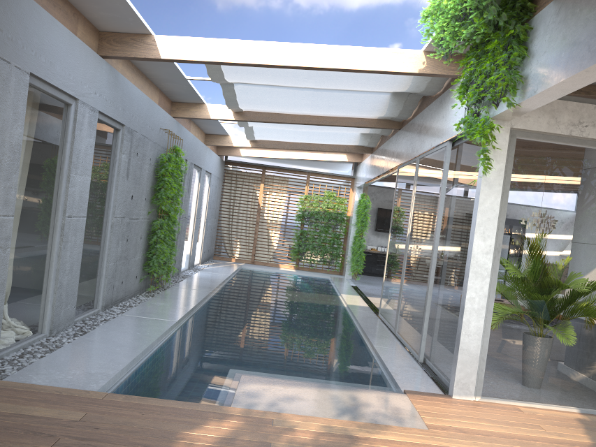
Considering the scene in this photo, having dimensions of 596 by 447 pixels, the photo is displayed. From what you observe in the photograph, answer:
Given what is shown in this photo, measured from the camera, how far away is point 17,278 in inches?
224

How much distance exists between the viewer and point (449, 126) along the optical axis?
7.49 meters

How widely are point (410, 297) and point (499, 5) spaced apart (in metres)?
4.29

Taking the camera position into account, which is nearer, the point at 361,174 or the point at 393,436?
the point at 393,436

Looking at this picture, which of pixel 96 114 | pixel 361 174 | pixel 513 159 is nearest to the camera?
pixel 513 159

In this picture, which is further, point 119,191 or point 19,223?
point 119,191

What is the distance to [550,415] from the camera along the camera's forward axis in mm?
5706

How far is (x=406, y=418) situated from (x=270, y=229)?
14.5m

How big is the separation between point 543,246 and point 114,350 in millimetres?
4374

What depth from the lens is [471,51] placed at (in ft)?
20.1

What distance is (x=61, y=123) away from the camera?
6303 millimetres

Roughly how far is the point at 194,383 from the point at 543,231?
3619mm

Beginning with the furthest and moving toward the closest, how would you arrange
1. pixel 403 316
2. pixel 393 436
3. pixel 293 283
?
pixel 293 283
pixel 403 316
pixel 393 436

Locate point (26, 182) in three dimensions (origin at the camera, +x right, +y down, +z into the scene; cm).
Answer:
(-244, -37, 566)

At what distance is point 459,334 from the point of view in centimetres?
595

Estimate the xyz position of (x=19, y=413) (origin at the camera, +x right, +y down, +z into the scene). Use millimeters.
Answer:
(-1860, 1272, 4151)

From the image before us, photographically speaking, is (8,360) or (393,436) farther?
(8,360)

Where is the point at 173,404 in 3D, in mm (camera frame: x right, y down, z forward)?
(-949, 1385, 4718)

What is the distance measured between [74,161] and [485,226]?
4238 millimetres

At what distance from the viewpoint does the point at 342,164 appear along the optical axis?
63.6ft

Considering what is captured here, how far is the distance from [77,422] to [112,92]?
4561mm

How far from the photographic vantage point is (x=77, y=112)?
6.49 m

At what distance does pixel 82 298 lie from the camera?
7580 millimetres
